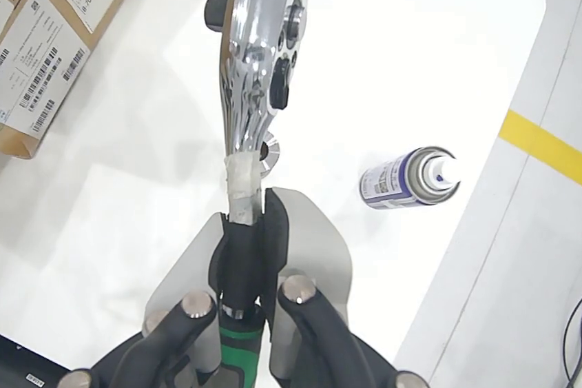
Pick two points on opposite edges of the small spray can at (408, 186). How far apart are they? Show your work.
Real size ≈ 4.2 cm
Opposite edges: (405, 153), (411, 207)
Apparent size = √((411 - 405)² + (207 - 153)²) = 54 px
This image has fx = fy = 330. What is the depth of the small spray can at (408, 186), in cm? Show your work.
Distance from the camera = focal length × real size / apparent size = 330 × 4.2 / 54 = 25.7 cm
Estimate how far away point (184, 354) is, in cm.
7.8
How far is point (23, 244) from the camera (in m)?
0.319
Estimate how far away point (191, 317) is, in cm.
8.1
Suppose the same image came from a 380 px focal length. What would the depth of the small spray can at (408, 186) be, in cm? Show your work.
Distance from the camera = focal length × real size / apparent size = 380 × 4.2 / 54 = 29.6 cm
